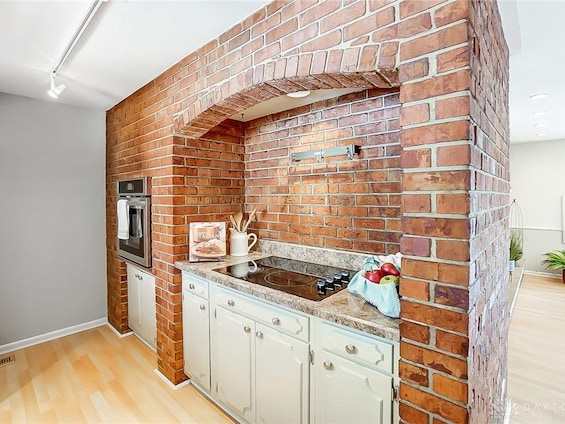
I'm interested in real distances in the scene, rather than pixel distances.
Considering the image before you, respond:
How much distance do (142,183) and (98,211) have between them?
1239 millimetres

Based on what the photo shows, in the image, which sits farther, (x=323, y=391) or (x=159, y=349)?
(x=159, y=349)

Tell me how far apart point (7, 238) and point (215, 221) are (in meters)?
2.03

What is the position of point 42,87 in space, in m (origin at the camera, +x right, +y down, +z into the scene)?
(-2.10, -1.09, 2.69)

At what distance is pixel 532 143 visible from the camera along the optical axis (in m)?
5.84

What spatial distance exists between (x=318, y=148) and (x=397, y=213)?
0.78 meters

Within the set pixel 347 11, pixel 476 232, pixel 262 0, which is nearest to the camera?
pixel 476 232

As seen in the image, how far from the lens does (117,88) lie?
2703mm

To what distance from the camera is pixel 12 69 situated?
2313 mm

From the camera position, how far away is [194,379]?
2.29 metres

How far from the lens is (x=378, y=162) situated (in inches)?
80.0

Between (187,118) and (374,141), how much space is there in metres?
1.27

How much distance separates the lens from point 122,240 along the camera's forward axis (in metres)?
2.99

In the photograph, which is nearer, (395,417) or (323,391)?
(395,417)

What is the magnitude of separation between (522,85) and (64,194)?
445 cm

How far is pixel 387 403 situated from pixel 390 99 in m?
1.66

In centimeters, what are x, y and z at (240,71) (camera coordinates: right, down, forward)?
(-24, -78, 173)

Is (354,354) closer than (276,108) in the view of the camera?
Yes

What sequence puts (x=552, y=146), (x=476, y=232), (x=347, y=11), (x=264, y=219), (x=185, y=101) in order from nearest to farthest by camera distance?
(x=476, y=232)
(x=347, y=11)
(x=185, y=101)
(x=264, y=219)
(x=552, y=146)

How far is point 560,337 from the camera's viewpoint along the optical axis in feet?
10.8

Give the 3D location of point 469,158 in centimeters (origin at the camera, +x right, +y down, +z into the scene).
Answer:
(59, -17, 97)

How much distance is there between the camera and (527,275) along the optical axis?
19.4ft

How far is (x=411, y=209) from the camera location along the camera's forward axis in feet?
3.56
